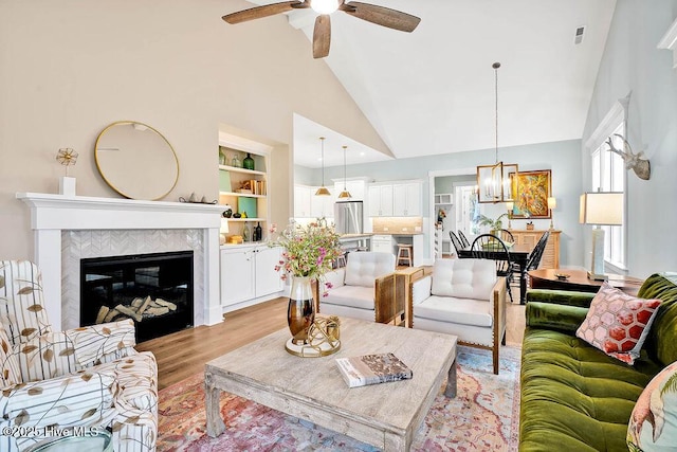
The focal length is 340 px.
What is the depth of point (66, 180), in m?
2.662
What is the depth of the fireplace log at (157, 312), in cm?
349.0
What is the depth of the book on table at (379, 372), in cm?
163.4
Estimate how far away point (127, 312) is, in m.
3.262
